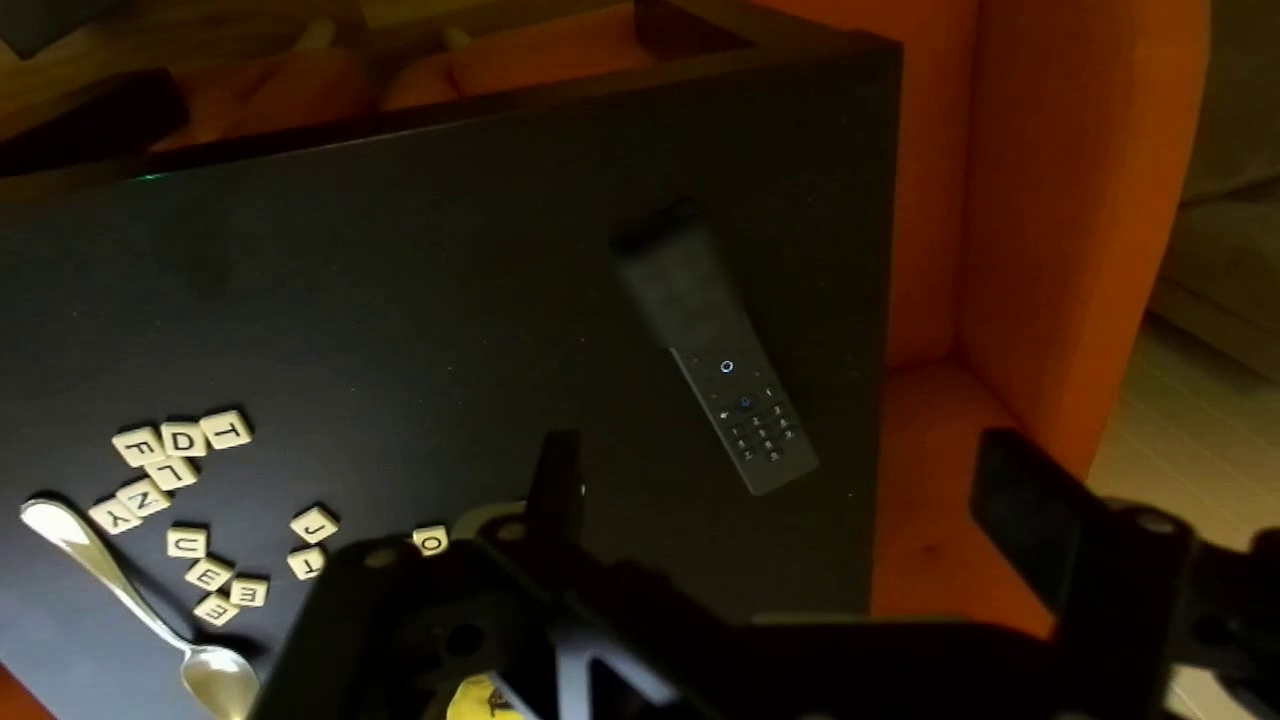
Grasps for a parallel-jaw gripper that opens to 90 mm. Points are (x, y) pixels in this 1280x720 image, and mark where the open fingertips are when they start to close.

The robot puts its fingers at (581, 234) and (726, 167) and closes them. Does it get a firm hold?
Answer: No

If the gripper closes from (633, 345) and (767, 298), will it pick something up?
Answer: Yes

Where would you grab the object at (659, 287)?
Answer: [[665, 378], [769, 326]]

